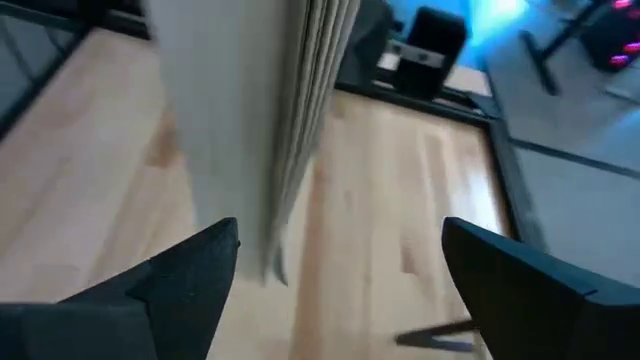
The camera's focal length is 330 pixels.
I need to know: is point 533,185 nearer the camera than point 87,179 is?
No.
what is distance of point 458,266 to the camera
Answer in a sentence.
Point 458,266 appears at a camera distance of 0.10 metres.
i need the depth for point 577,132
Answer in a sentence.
The image puts point 577,132 at a depth of 2.09 metres.
